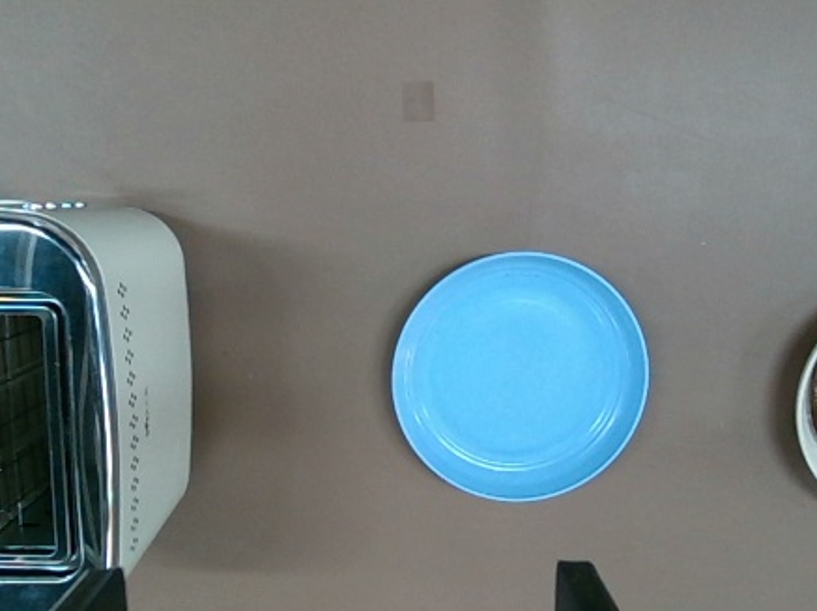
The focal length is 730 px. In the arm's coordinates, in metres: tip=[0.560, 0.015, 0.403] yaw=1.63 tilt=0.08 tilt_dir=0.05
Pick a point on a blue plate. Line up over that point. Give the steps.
Blue plate: at (522, 355)
Spot straight below the gripper: (380, 298)
Offset right in the picture ≈ 0.111 m
Offset up in the picture ≈ -0.047 m
Picture right, in the arm's axes = (cos(yaw), sin(yaw)) = (cos(1.63), sin(1.63)) = (-0.059, 0.998)
Picture up, in the arm's axes = (-sin(yaw), cos(yaw)) = (-0.998, -0.059)
Move = offset right × picture right + offset up × picture up = 0.111 × (-0.059, 0.998) + (-0.047) × (-0.998, -0.059) = (0.040, 0.114) m
New position = tip + move = (0.560, 0.015) + (0.040, 0.114) = (0.600, 0.129) m
Distance to move = √(0.040² + 0.114²) = 0.121 m
Lined up before the move (within 0.02 m)? 0.121 ≥ 0.02, so no
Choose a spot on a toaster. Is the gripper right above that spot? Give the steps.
Toaster: at (53, 303)
Spot straight below the gripper: (380, 298)
Offset right in the picture ≈ -0.170 m
Offset up in the picture ≈ 0.030 m
Picture right, in the arm's axes = (cos(yaw), sin(yaw)) = (cos(1.63), sin(1.63)) = (-0.059, 0.998)
Picture up, in the arm's axes = (-sin(yaw), cos(yaw)) = (-0.998, -0.059)
Move = offset right × picture right + offset up × picture up = -0.170 × (-0.059, 0.998) + 0.030 × (-0.998, -0.059) = (-0.020, -0.171) m
New position = tip + move = (0.560, 0.015) + (-0.020, -0.171) = (0.540, -0.156) m
Distance to move = √((-0.020)² + (-0.171)²) = 0.172 m
Lined up (within 0.02 m)? 0.172 ≥ 0.02, so no
